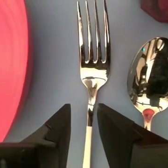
(1) For alignment with the spoon located at (154,79), what lateral step should the arm take?
Solution: The sideways correction needed to align the end effector with the spoon located at (154,79) is 4.5 cm to the right.
(2) In gripper terms, how much left/right and up/down until the tool tip points at the fork located at (93,70)?
Solution: Aiming the tool tip at the fork located at (93,70) without moving forward requires 0.6 cm to the right and 2.3 cm up.
(3) Up or down, and how much, to bring the fingers in line with the spoon located at (154,79) in the wrist camera picture?
Solution: Seen from the wrist camera, the spoon located at (154,79) sits off the gripper axis vertically, at 2.3 cm up.
(4) How far ahead of your fingertips is the fork located at (93,70), counting only the way the gripper faces?
Solution: For the fingertips to be even with the fork located at (93,70), the arm must advance 2.3 cm.
